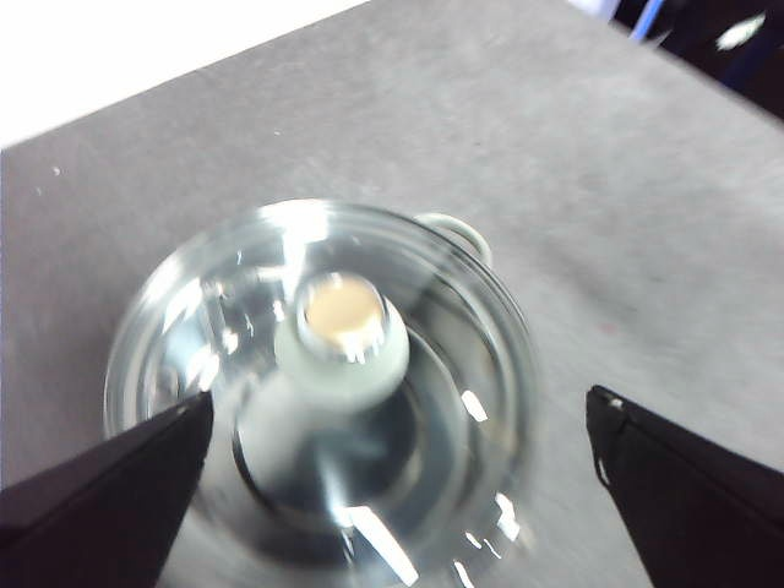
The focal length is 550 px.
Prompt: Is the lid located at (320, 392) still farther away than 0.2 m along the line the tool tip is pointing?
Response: No

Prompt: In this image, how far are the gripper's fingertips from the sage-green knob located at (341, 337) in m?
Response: 0.141

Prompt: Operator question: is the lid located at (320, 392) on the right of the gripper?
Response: No

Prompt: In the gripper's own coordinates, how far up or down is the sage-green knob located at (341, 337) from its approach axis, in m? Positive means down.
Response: 0.042

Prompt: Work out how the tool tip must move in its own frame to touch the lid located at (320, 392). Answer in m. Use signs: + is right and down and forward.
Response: (-0.041, 0.073, 0.132)

